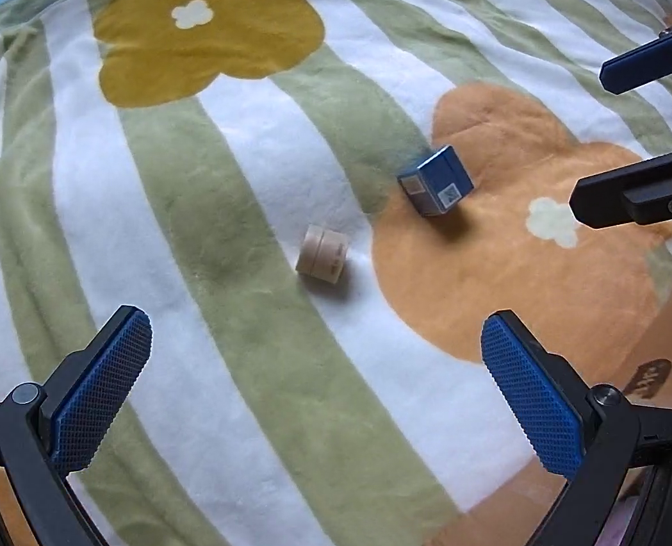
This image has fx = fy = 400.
### Is the gap between the camera and the point at (267, 339) smaller than 60 centimeters? Yes or no?
yes

### Is the gap between the camera and the point at (576, 139) smaller than 40 centimeters? Yes or no?
yes

### Is the gap between the camera and the point at (282, 319) smaller than 40 centimeters? Yes or no?
yes

